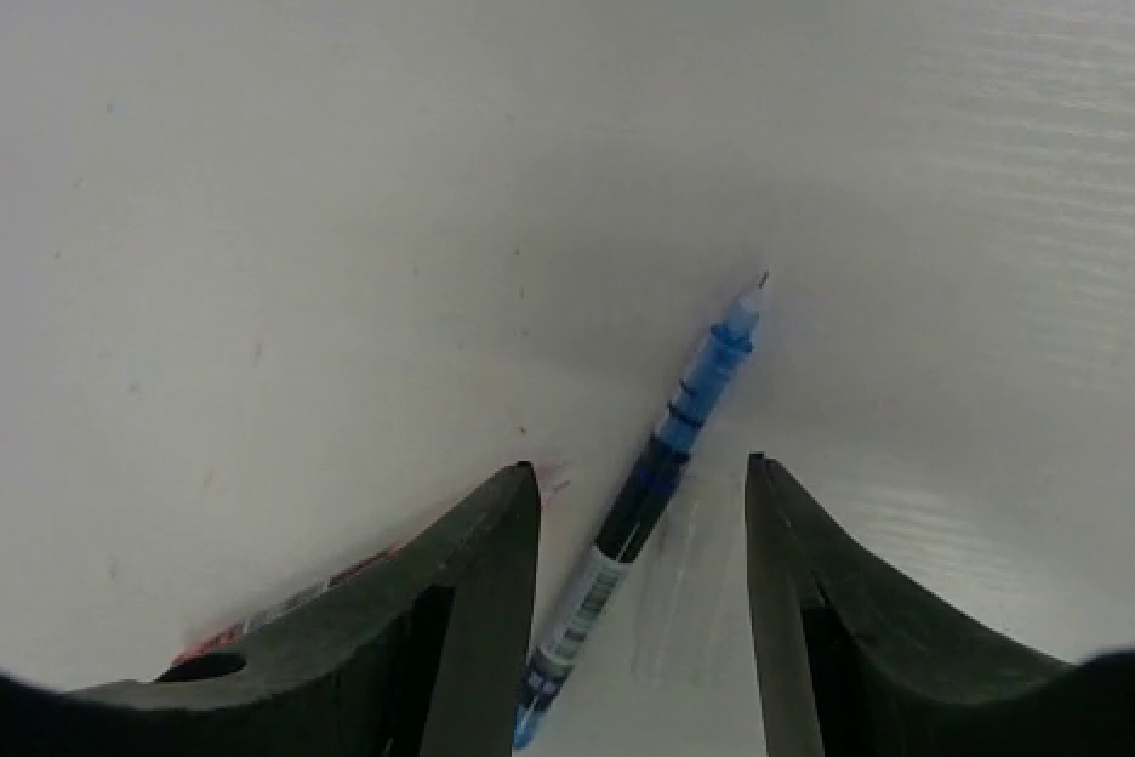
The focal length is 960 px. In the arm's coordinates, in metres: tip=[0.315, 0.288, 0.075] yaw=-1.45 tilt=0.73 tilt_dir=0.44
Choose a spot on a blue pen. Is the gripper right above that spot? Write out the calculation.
Blue pen: pixel (646, 496)
Going straight down, the gripper lands at: (704, 420)
Error right in the picture: about -0.012 m
Error up in the picture: about -0.016 m
Picture right, in the arm's axes = (cos(yaw), sin(yaw)) = (cos(-1.45), sin(-1.45)) = (0.121, -0.993)
Picture up, in the arm's axes = (-sin(yaw), cos(yaw)) = (0.993, 0.121)
Move = error right * picture right + error up * picture up = -0.012 * (0.121, -0.993) + (-0.016) * (0.993, 0.121) = (-0.017, 0.010) m
Target = tip + move = (0.315, 0.288) + (-0.017, 0.010) = (0.298, 0.298) m
Distance to move = sqrt((-0.017)^2 + 0.010^2) = 0.01972 m
Lined up (within 0.02 m)? 0.01972 < 0.02, so yes
